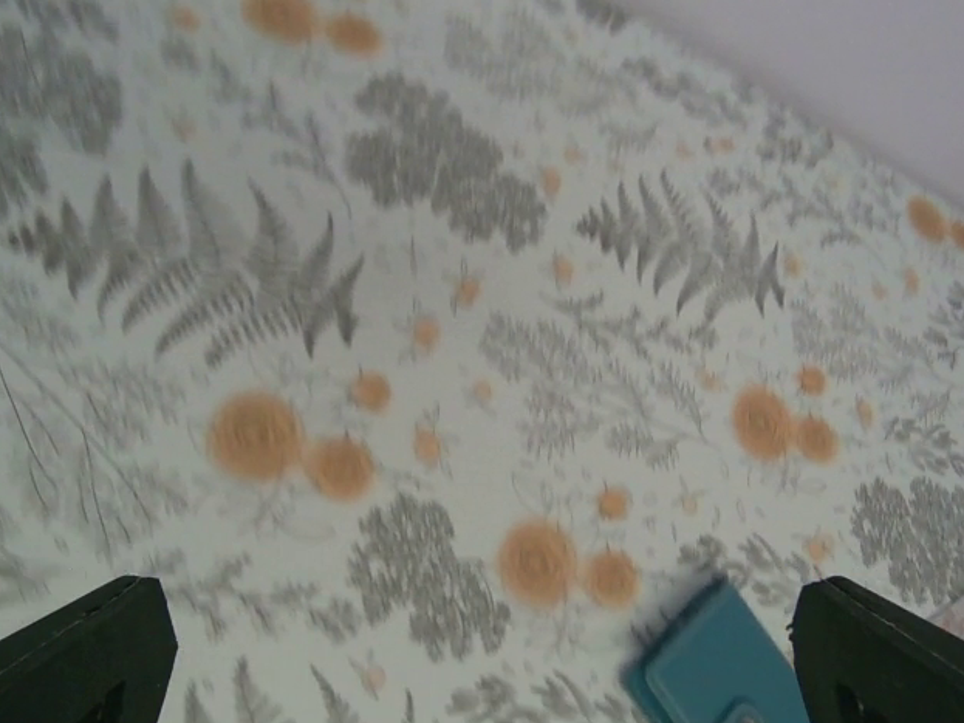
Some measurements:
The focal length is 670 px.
What's the distance from the claw tips to the card holder at column 712, row 688 (millimetres)? Digits only.
272
Would the floral cloth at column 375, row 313 remain out ahead of the end effector after it moves 100 mm forward?
Yes
How far left/right must the TCP travel to sit in line with the floral cloth (millimetres)? Digits only. Use signs: + is right.
-53
